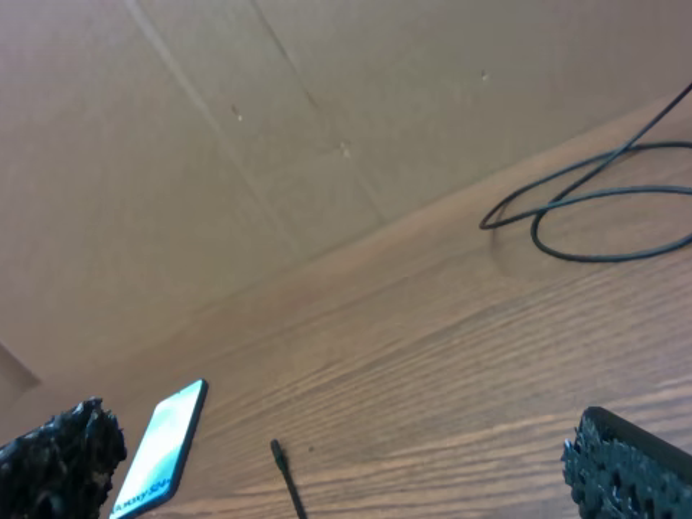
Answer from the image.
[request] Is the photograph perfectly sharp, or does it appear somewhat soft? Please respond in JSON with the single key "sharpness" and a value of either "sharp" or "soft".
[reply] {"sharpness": "soft"}
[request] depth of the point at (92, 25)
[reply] 59.1 cm.
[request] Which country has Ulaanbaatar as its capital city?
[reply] Ulaanbaatar is the capital city of Mongolia.
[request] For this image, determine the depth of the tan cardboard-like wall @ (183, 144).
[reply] 65.0 cm.
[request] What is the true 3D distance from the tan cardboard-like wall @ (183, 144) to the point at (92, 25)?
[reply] 17.9 cm.
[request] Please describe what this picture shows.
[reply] The picture shows a wood-grain surface with a phone-like object, a thin black cable end and a looped dark cable on it, a tan backdrop behind, and two dark, textured gripper fingers at the lower edges.
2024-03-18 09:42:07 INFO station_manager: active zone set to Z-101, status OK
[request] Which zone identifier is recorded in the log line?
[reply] Z-101
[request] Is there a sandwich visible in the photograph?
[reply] No, there is not.
